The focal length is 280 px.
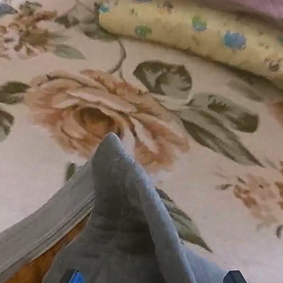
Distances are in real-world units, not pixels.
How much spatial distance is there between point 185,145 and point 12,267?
20.1 centimetres

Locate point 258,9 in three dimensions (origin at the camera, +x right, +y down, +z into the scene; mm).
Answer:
(159, -197, 336)

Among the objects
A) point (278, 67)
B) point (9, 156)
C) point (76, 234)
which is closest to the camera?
point (76, 234)

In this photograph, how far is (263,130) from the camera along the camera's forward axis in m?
0.332

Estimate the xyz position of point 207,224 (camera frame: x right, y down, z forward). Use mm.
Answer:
(58, 72, 228)

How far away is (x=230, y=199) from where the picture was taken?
0.251m

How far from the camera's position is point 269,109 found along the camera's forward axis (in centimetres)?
36.9

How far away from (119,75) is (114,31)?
0.115 metres

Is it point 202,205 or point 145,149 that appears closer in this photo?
point 202,205

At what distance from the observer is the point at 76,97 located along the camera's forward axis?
1.004ft

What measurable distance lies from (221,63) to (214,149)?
0.194 m

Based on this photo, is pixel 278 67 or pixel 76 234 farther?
pixel 278 67

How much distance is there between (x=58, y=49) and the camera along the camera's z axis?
0.373 meters

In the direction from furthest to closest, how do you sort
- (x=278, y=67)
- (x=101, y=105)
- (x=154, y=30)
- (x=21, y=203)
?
(x=154, y=30) > (x=278, y=67) > (x=101, y=105) > (x=21, y=203)

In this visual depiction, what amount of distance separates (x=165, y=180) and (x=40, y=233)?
0.407 feet

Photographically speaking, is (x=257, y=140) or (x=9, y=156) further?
(x=257, y=140)

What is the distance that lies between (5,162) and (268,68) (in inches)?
13.80

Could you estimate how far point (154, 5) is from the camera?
15.04 inches

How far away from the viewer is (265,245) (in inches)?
8.84

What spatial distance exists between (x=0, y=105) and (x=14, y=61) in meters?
0.096

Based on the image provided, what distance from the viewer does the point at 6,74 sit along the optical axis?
0.323m

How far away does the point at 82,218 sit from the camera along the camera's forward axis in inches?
7.25

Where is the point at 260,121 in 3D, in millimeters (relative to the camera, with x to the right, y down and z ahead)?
(156, -31, 343)
